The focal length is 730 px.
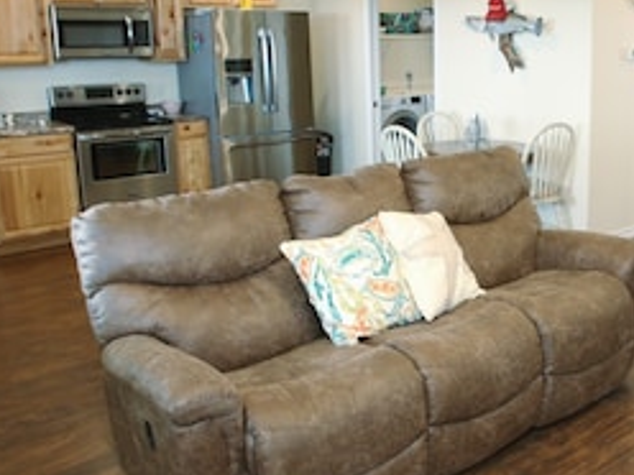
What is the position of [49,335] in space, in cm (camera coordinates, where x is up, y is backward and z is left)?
(-51, -444, 135)

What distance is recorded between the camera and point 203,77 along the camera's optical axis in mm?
6590

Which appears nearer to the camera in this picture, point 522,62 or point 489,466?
point 489,466

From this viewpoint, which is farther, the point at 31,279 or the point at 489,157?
the point at 31,279

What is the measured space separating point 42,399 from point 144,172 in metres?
3.04

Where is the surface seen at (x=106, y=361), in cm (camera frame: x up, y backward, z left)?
(-38, -254, 62)

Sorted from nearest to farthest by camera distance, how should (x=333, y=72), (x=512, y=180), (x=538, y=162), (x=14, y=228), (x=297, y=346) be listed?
1. (x=297, y=346)
2. (x=512, y=180)
3. (x=538, y=162)
4. (x=14, y=228)
5. (x=333, y=72)

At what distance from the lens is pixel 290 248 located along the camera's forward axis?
9.45 feet

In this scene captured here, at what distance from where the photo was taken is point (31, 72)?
21.4ft

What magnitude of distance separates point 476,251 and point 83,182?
12.7 feet

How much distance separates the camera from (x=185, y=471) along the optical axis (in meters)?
2.19

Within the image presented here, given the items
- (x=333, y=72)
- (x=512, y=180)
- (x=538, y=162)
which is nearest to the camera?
(x=512, y=180)

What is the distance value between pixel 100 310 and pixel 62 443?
0.88m

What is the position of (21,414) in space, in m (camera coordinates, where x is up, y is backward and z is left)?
(-0.73, -3.56, 1.18)

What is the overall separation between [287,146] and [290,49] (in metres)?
0.86

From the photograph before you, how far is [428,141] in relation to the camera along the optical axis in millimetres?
5804

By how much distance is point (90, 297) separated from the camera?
2.69m

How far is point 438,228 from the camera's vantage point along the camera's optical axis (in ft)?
9.95

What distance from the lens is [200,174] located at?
674 centimetres

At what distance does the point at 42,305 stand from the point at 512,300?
313 cm

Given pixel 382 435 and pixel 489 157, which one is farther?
pixel 489 157

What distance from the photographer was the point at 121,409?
2620 millimetres

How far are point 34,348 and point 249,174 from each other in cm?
284
